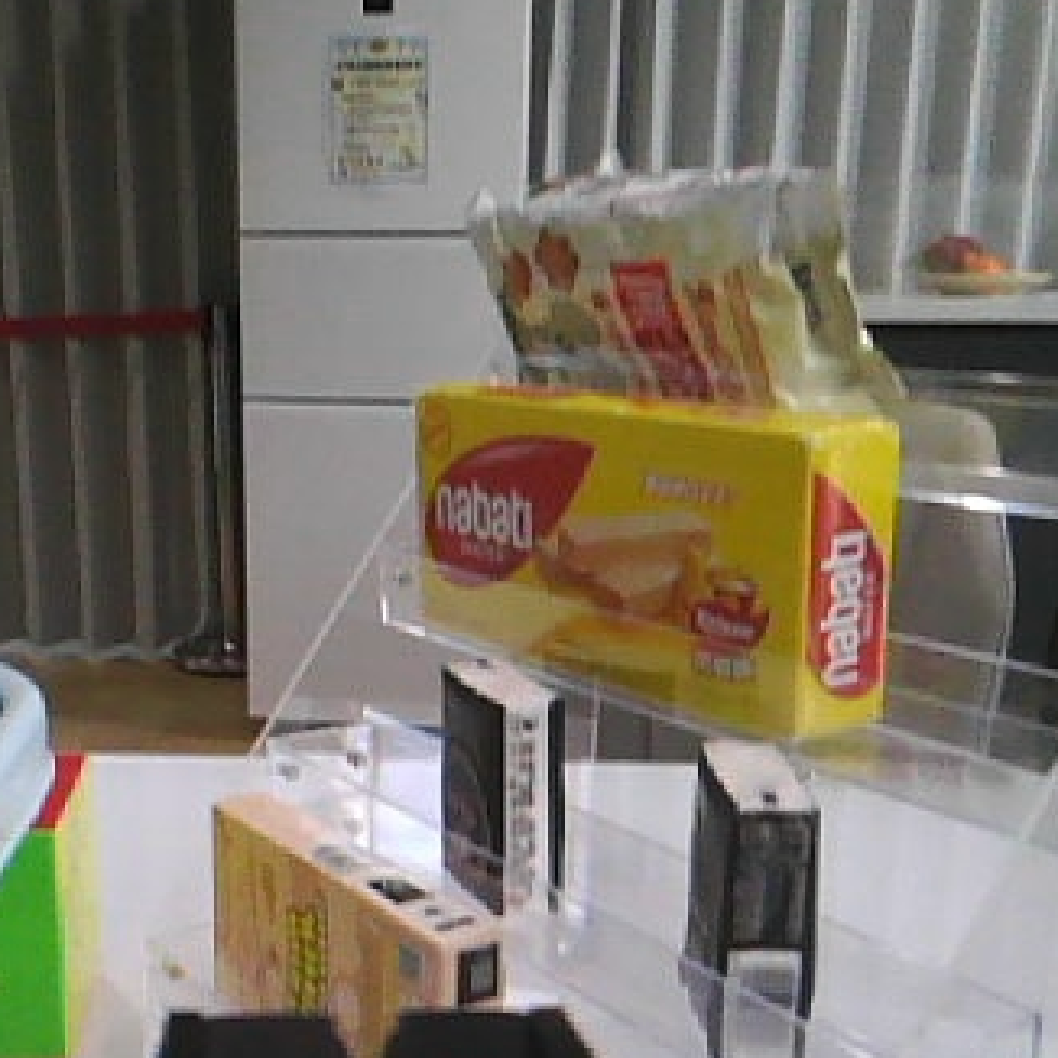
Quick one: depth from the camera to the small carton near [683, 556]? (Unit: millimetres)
approx. 494 millimetres

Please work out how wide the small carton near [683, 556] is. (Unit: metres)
approx. 0.094 metres

